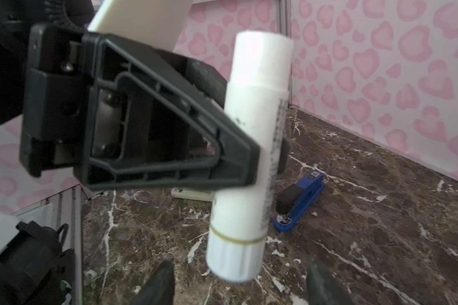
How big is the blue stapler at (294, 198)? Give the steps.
Actual span ≈ 14.2 cm
Endpoints: (274, 224), (317, 171)
Span in pixels = sqrt((317 - 274)^2 + (224 - 171)^2) = 68 px
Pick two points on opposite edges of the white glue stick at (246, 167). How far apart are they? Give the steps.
Actual span ≈ 8.9 cm
Endpoints: (231, 281), (266, 32)
Span in pixels = sqrt((266 - 231)^2 + (281 - 32)^2) = 251 px
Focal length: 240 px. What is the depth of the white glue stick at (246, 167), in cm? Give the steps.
Distance = focal length * actual span / span in pixels = 240 * 8.9 / 251 = 8.5 cm
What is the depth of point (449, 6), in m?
0.46
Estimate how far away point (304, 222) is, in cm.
46.4
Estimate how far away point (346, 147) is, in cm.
64.5
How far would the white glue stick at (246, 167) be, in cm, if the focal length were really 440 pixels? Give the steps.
Distance = focal length * actual span / span in pixels = 440 * 8.9 / 251 = 15.6 cm
